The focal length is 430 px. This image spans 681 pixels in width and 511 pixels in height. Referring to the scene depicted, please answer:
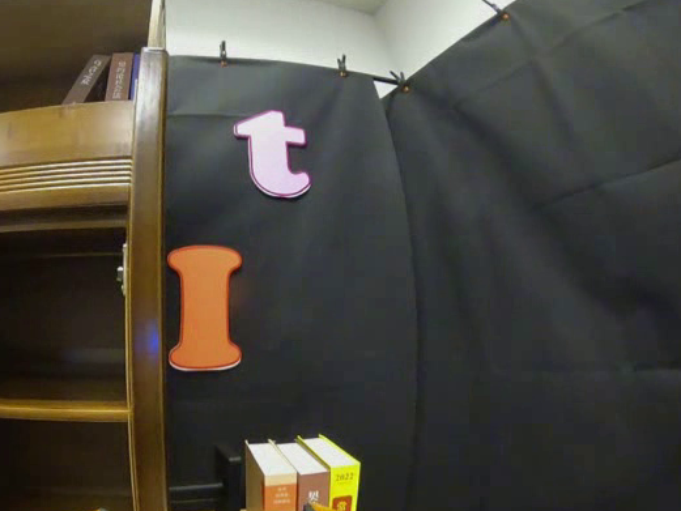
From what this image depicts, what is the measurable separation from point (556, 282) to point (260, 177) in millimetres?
753

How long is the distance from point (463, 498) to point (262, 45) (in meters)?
2.159

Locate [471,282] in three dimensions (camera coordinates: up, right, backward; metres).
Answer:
(-0.064, 0.326, -1.002)

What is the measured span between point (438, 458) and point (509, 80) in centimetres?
108.4

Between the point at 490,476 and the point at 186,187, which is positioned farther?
the point at 186,187

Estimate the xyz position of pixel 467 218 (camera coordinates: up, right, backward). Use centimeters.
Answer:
(11.2, 32.9, -104.2)

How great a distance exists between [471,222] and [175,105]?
2.729ft

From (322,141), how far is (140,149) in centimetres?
106.9

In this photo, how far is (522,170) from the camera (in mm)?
916

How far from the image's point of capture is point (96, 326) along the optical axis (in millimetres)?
675

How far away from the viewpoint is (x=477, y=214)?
101.8 cm

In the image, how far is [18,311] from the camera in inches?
24.47

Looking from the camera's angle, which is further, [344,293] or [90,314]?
[344,293]

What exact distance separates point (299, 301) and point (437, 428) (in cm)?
50.4

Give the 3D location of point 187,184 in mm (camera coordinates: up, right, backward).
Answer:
(202, -356, -957)

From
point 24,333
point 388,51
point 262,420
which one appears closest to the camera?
point 24,333

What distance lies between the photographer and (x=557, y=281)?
31.71 inches

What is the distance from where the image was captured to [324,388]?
958 millimetres

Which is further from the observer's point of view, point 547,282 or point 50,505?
point 547,282

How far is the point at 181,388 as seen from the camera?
0.820 meters

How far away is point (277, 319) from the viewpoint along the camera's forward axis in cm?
96.0

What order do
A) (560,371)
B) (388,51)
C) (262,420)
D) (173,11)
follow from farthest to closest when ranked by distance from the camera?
(388,51), (173,11), (262,420), (560,371)

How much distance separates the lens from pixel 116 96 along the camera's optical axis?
2.100ft
